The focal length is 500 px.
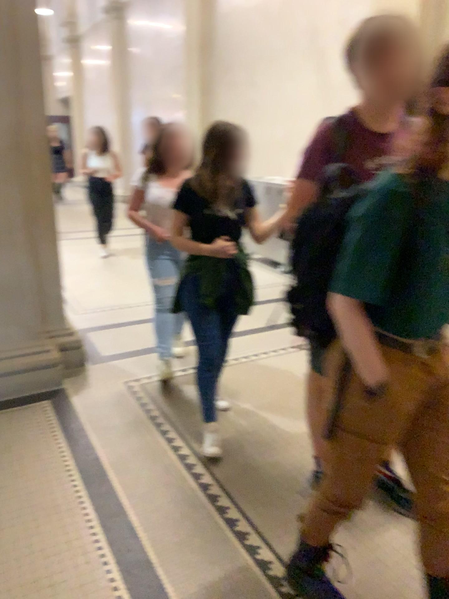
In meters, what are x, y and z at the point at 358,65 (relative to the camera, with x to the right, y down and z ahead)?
(0.42, -0.74, 1.61)

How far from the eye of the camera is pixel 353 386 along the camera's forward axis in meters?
1.25

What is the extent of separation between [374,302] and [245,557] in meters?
1.17

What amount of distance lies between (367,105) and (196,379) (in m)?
1.47

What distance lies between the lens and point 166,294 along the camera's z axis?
3146 mm

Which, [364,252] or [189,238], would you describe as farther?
[189,238]

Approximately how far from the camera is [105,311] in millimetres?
4309

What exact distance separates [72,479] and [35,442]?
0.40 metres

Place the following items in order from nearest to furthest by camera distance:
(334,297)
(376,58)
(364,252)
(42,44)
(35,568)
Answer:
(364,252) → (334,297) → (376,58) → (35,568) → (42,44)

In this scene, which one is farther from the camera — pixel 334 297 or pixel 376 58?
pixel 376 58

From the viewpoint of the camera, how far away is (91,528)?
76.5 inches

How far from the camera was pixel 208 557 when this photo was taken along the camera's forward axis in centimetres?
182

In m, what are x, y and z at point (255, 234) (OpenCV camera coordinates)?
(0.14, -0.31, 2.41)

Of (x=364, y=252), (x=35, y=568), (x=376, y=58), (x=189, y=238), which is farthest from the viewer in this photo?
(x=189, y=238)

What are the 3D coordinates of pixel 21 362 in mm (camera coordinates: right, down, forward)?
(-1185, 376, 2922)

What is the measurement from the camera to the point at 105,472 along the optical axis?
2.27 metres

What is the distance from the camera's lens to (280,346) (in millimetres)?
3707

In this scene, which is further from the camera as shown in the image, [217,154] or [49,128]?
[49,128]

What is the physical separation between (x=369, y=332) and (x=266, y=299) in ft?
11.9

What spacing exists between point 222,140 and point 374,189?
1.24 meters

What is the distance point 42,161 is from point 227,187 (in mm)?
1251

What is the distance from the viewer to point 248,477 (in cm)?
225

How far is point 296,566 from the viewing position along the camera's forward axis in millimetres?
1689
